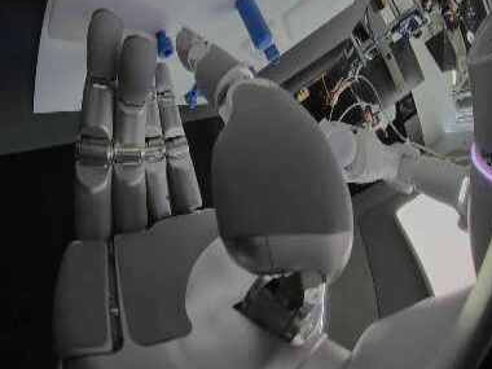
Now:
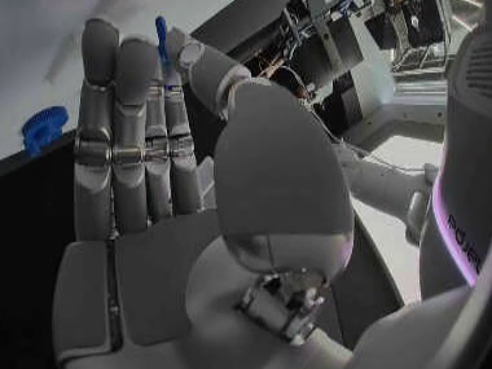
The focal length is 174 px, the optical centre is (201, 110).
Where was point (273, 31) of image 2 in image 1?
[338, 54]
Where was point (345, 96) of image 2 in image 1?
[407, 124]
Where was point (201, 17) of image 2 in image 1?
[313, 30]
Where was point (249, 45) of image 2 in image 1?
[312, 70]
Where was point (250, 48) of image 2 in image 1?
[314, 72]
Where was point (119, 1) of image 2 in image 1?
[298, 10]
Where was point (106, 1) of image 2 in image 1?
[295, 9]
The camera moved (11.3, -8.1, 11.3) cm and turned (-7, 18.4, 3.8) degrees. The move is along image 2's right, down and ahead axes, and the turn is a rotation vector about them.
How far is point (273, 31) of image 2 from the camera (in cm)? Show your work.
In image 1: (338, 54)
Lens distortion: too large to triangulate
Depth ≈ 126.2 cm
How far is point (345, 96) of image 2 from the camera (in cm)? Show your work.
In image 1: (407, 124)
Lens distortion: too large to triangulate
Depth ≈ 270.4 cm
